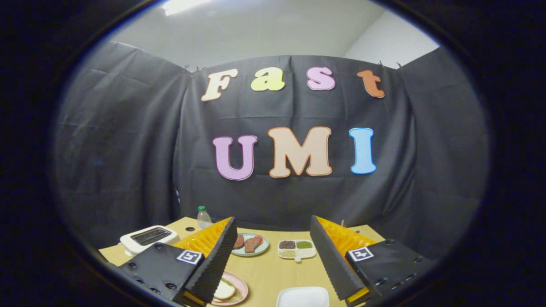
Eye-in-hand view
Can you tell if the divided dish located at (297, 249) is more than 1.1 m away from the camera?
no

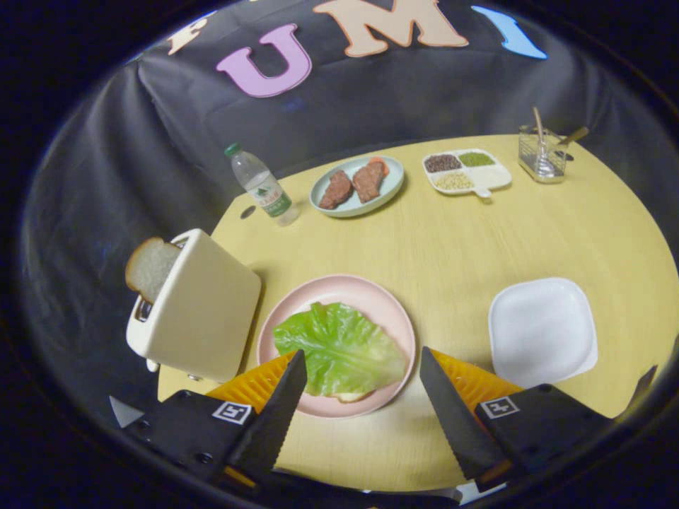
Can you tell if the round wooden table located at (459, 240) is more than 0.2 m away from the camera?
yes

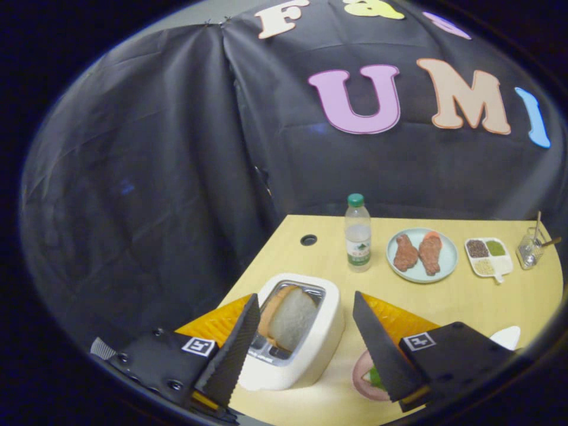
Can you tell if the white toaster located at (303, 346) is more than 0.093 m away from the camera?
yes

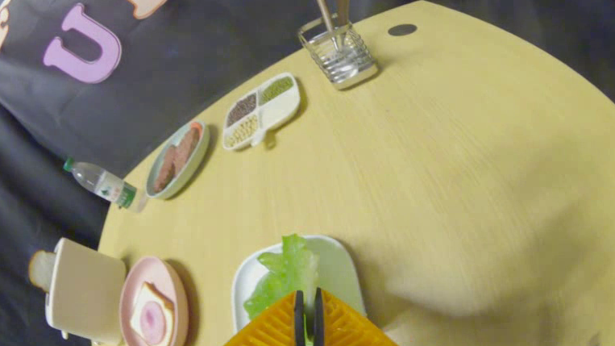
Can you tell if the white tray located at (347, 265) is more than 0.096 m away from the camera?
yes

